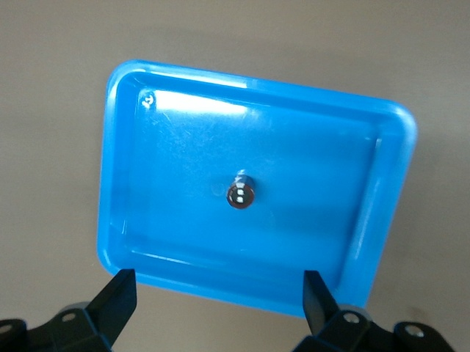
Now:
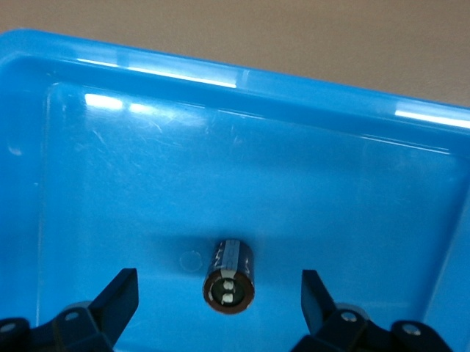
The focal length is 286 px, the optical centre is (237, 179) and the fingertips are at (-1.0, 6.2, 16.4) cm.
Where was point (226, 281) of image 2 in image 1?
[239, 190]
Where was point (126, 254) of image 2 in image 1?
[180, 186]
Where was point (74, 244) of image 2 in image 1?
[150, 181]
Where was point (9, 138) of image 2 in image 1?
[118, 121]
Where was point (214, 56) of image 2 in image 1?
[232, 70]
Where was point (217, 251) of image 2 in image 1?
[234, 179]
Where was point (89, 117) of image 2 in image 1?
[161, 105]
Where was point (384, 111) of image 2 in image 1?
[327, 100]
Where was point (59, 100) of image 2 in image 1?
[144, 96]
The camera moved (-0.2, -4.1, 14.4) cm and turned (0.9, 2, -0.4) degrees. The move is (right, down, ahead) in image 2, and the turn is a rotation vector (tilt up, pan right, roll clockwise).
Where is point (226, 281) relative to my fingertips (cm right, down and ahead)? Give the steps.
Match in image 1: (239, 190)
Lens distortion: small
Without the rotation = (239, 190) rotated by (-0.9, -2, 0.4) degrees = (229, 194)
Disparity in y = 194 − 281 = -87 px
Pixels from centre = 194 − 179 = 15 px
Depth = (focal length × move down − pixels from centre × move ahead) / disparity = (286 × (-4.1) − 15 × 14.4) / (-87) = (-1172.6 − 216) / (-87) = -1388.6 / (-87) = 16.0 cm
Right of the camera = (x − centre x) × depth / focal length = (226 − 237) × 16.0 / 286 = -0.6 cm
Down from the camera = (y − centre y) × depth / focal length = (281 − 179) × 16.0 / 286 = 5.7 cm
Offset = (right, down, depth) − fingertips = (-0.6, 5.7, 16.0) − (-1.0, 6.2, 16.4) = (0.4, -0.5, -0.4) cm
Would the fingertips close on that exact spot? yes
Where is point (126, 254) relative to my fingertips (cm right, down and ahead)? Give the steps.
Match in image 1: (180, 186)
Lens distortion: small
Without the rotation = (180, 186) rotated by (-0.9, -2, 0.4) degrees = (169, 190)
Disparity in y = 190 − 254 = -64 px
Pixels from centre = 190 − 179 = 11 px
Depth = (focal length × move down − pixels from centre × move ahead) / disparity = (286 × (-4.1) − 11 × 14.4) / (-64) = (-1172.6 − 158.4) / (-64) = -1331 / (-64) = 20.8 cm
Right of the camera = (x − centre x) × depth / focal length = (126 − 237) × 20.8 / 286 = -8.1 cm
Down from the camera = (y − centre y) × depth / focal length = (254 − 179) × 20.8 / 286 = 5.5 cm
Offset = (right, down, depth) − fingertips = (-8.1, 5.5, 20.8) − (-1.0, 6.2, 16.4) = (-7.1, -0.7, 4.4) cm
Would the fingertips close on that exact spot? no
